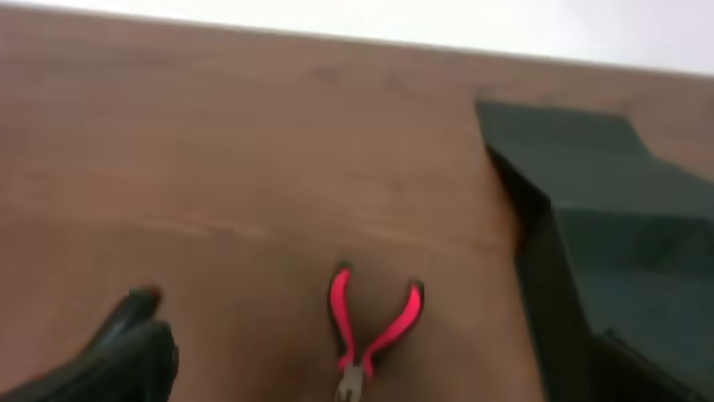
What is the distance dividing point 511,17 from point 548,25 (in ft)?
0.18

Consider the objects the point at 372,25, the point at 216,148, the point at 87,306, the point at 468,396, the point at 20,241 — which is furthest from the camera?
the point at 372,25

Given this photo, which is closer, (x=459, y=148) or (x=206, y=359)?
(x=206, y=359)

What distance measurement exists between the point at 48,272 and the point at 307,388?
214mm

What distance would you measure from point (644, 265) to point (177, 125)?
1.518ft

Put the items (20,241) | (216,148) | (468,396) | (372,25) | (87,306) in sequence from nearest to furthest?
1. (468,396)
2. (87,306)
3. (20,241)
4. (216,148)
5. (372,25)

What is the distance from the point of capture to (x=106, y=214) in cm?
37.0

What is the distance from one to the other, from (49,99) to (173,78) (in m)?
0.12

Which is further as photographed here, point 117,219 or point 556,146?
point 556,146

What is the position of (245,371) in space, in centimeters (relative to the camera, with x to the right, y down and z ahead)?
(-7.4, 11.3, 29.2)

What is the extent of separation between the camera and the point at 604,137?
19.06 inches

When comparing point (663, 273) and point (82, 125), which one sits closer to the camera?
point (663, 273)

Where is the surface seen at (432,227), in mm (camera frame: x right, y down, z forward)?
(69, 24, 382)

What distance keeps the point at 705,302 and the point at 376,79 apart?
40.6 centimetres

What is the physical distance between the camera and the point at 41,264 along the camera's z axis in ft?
1.10

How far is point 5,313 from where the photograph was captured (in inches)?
12.19

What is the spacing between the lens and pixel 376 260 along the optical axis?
35.5 cm

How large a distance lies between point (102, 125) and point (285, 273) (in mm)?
259

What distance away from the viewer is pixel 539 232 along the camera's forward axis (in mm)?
318

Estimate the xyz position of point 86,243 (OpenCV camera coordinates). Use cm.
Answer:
(-21.3, 3.3, 35.0)

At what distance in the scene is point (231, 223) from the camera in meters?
0.37

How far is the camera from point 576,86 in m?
0.55

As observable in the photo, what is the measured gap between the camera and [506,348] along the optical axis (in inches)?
12.26
